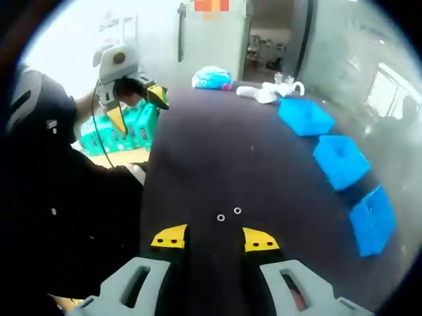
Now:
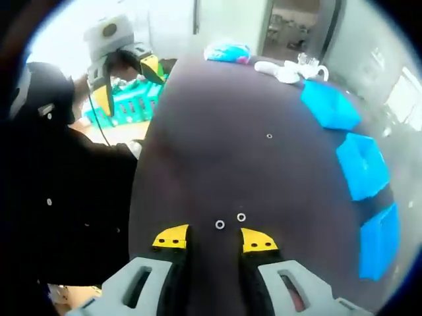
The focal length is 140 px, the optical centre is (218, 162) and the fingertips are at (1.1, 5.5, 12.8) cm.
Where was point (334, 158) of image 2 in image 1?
[313, 160]
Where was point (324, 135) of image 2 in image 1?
[302, 143]
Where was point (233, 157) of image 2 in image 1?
[225, 166]
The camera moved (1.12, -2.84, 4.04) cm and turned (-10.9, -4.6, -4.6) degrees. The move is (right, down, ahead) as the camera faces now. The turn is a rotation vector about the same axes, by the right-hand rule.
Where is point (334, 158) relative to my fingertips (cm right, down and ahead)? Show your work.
Match in image 1: (313, 160)
Lens distortion: too large to triangulate
Depth by eye ≈ 19.8 cm
Right of the camera ≈ 22.0 cm
Down from the camera ≈ -0.9 cm
Offset = (right, down, depth) − fingertips = (22.0, -0.9, 19.8) − (1.1, 5.5, 12.8) = (20.9, -6.4, 7.0) cm
Between the fingers? no
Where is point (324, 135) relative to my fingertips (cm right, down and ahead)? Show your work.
Match in image 1: (302, 143)
Lens distortion: too large to triangulate
Depth by eye ≈ 22.5 cm
Right of the camera ≈ 22.0 cm
Down from the camera ≈ -5.6 cm
Offset = (right, down, depth) − fingertips = (22.0, -5.6, 22.5) − (1.1, 5.5, 12.8) = (20.9, -11.1, 9.7) cm
Between the fingers? no
